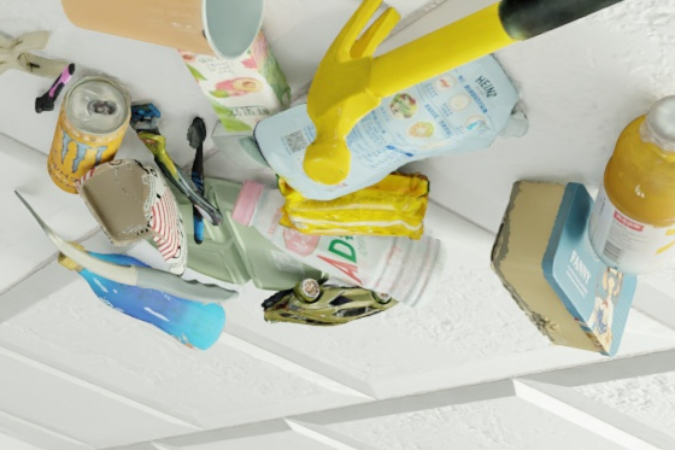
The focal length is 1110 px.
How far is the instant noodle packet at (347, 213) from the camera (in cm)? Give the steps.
Edges: (284, 200), (427, 205)
Actual size across the line of sight ≈ 12.1 cm
Apparent size = √((427 - 284)² + (205 - 200)²) = 143 px
Distance = focal length · actual size / apparent size = 1110 · 12.1 / 143 = 93.9 cm
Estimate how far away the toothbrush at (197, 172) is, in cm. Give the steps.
Edges: (196, 116), (199, 243)
Actual size across the line of sight ≈ 11.6 cm
Apparent size = √((199 - 196)² + (243 - 116)²) = 127 px
Distance = focal length · actual size / apparent size = 1110 · 11.6 / 127 = 101.4 cm
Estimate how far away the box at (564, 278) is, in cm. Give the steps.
Edges: (516, 181), (613, 355)
Actual size across the line of sight ≈ 16.3 cm
Apparent size = √((613 - 516)² + (355 - 181)²) = 199 px
Distance = focal length · actual size / apparent size = 1110 · 16.3 / 199 = 90.9 cm
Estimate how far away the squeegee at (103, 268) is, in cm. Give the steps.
Edges: (14, 193), (236, 295)
Actual size across the line of sight ≈ 25.4 cm
Apparent size = √((236 - 14)² + (295 - 193)²) = 244 px
Distance = focal length · actual size / apparent size = 1110 · 25.4 / 244 = 115.5 cm
